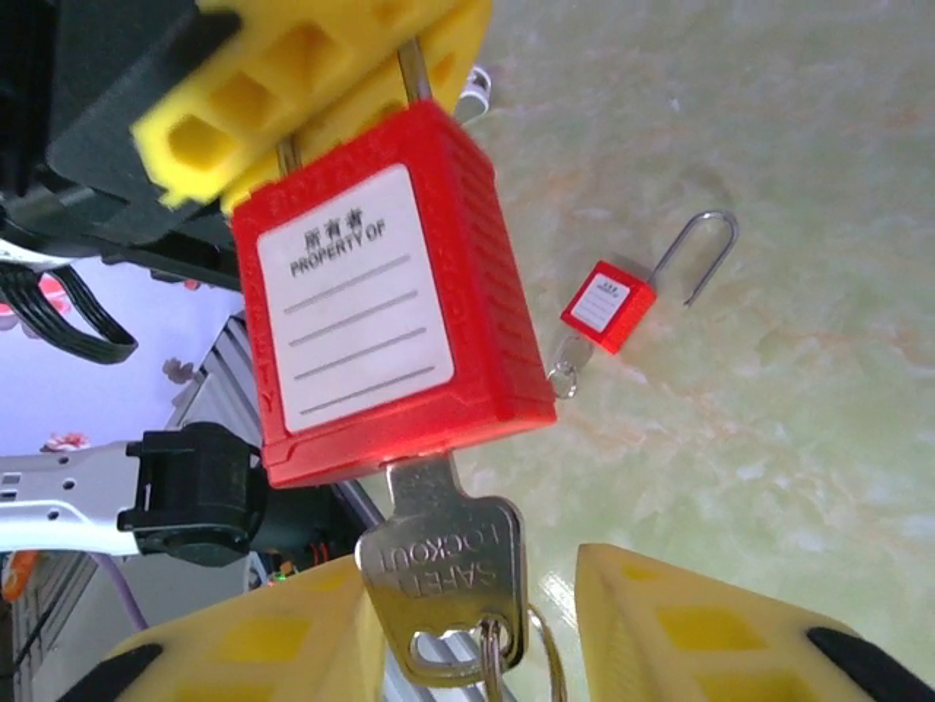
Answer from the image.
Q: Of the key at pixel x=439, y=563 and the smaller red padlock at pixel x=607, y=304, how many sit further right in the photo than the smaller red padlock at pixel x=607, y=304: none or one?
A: None.
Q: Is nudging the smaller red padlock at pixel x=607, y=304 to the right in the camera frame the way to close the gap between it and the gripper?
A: No.
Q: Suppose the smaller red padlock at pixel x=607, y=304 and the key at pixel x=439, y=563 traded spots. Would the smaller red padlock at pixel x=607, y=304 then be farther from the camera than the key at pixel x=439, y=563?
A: No.
